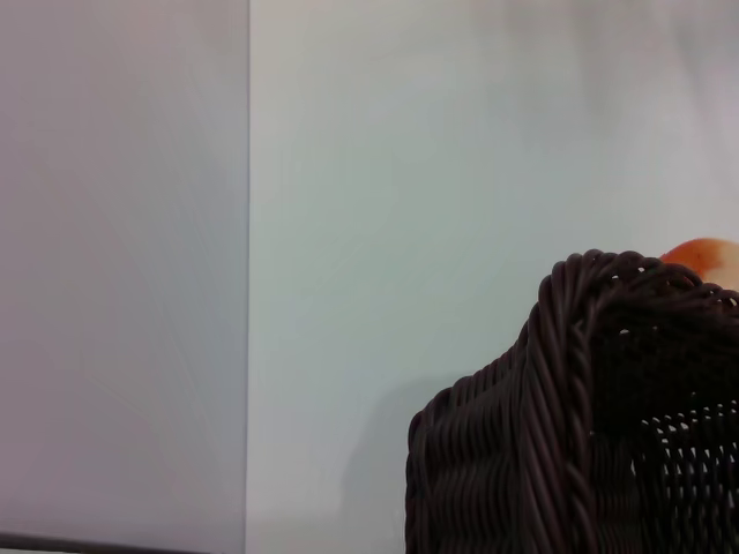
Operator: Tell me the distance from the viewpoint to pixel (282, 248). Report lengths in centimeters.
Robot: 44.9 cm
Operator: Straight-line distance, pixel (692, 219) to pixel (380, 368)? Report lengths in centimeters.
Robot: 20.1 cm
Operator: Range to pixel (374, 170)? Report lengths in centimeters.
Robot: 45.8 cm
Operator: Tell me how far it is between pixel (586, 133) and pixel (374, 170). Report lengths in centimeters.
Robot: 13.5 cm
